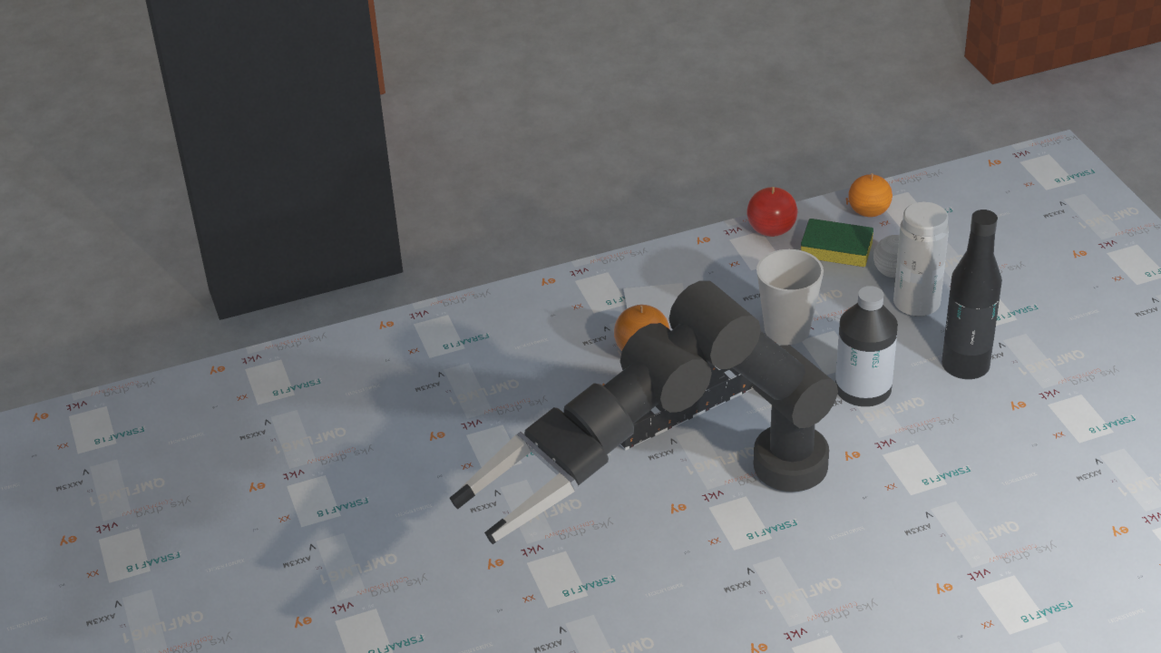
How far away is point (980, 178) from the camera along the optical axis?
8.692 feet

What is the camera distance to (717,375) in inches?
90.83

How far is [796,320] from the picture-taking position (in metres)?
2.367

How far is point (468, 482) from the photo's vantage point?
77.52 inches

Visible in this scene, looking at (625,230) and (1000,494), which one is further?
(625,230)

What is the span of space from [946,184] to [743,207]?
1.243m

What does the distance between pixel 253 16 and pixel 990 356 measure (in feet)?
5.068

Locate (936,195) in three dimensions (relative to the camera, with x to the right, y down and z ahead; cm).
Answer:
(49.6, -18.3, 262.3)

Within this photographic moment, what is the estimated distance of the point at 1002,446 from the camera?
7.373ft

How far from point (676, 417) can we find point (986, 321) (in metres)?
0.393

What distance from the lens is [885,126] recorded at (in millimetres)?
4066

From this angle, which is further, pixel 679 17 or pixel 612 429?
pixel 679 17

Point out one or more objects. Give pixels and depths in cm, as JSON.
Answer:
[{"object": "sponge", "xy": [837, 242], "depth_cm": 251.1}]

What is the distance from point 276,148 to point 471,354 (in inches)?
46.80

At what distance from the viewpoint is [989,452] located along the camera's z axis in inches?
88.24

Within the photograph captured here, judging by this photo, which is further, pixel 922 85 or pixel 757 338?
pixel 922 85

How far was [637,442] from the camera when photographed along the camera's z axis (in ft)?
7.447

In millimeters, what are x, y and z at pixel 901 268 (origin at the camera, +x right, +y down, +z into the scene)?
(407, -73, 2393)
